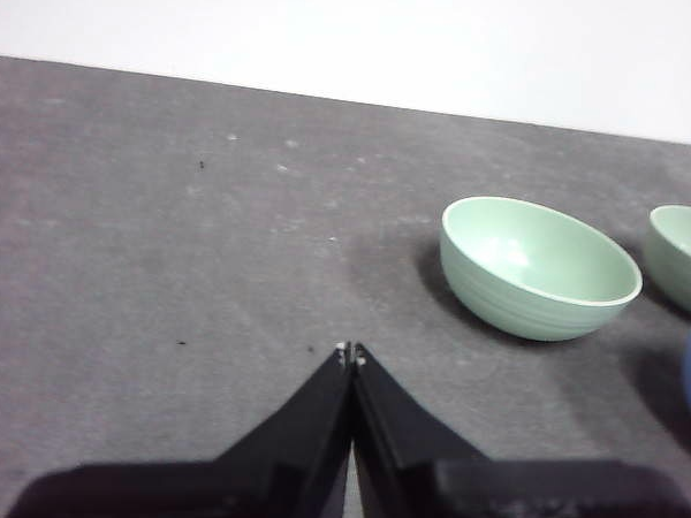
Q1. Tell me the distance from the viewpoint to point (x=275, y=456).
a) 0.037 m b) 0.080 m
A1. b

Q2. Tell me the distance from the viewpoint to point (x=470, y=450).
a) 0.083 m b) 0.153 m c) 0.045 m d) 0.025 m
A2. a

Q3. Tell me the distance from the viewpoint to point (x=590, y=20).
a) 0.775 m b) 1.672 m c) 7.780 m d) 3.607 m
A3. a

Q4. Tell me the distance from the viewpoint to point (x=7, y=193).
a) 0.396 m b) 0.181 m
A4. a

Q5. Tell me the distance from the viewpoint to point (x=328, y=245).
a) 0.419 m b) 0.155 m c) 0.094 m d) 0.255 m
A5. a

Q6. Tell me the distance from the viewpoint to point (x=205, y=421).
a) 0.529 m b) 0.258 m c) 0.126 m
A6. b

